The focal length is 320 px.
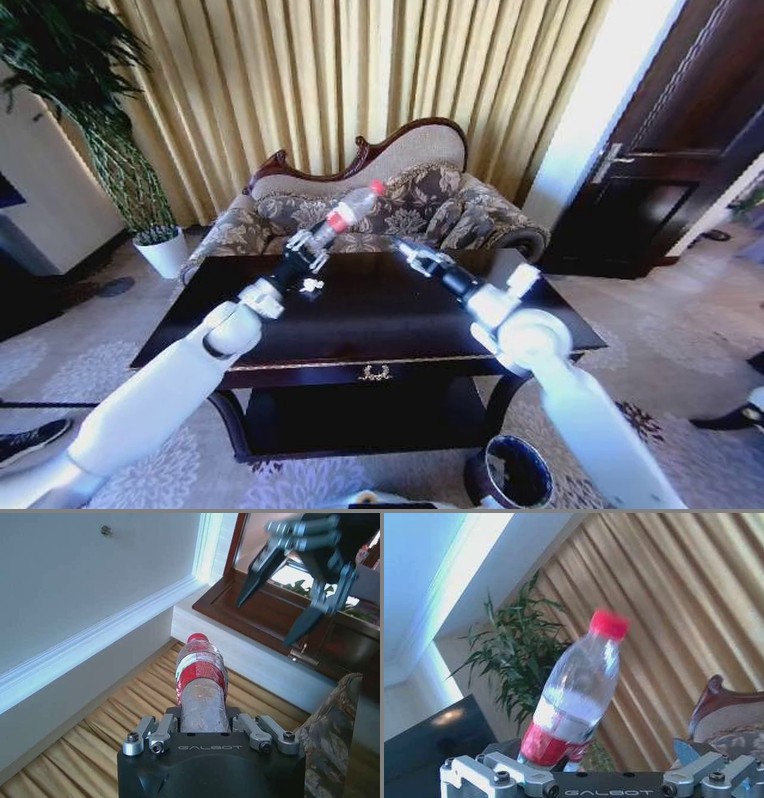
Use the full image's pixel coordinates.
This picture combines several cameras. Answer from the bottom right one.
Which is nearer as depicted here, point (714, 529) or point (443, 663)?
point (714, 529)

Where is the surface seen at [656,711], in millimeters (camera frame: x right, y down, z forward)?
(661, 452, 2522)

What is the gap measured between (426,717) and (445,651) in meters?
0.836

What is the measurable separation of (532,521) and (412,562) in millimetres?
856

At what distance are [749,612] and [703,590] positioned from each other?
31.7cm

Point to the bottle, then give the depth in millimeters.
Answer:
(574, 695), 350 millimeters

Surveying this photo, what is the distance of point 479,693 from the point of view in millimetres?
2851

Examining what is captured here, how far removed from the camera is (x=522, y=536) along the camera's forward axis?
7.179ft

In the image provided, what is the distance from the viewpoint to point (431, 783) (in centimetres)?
224.4

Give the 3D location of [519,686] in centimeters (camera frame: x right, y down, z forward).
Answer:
(-36.8, 21.1, 216.0)

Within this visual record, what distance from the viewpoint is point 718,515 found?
76.70 inches

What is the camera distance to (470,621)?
2.957 metres

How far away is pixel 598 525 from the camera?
2.473m

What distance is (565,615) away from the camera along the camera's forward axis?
9.426ft

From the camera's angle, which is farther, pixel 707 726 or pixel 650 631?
pixel 650 631

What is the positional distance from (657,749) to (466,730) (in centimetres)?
152.6

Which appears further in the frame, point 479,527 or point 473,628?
point 473,628

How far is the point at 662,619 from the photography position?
2.323 m
